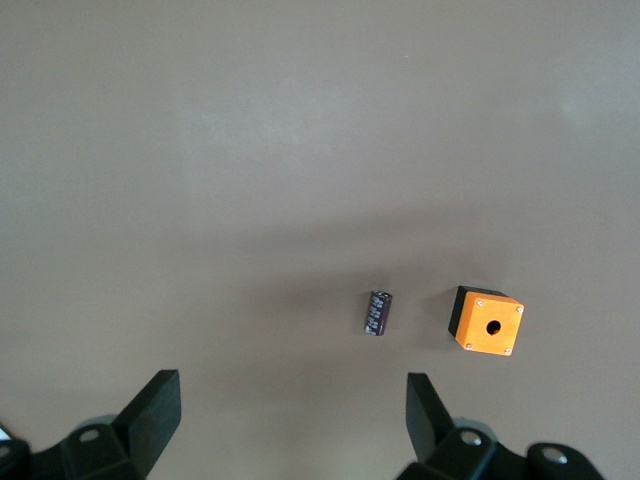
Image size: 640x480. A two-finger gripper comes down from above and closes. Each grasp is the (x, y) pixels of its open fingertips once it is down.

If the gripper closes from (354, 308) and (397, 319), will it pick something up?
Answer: Yes

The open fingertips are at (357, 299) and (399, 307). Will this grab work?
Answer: Yes

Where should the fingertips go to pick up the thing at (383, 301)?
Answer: [[361, 307], [392, 313]]

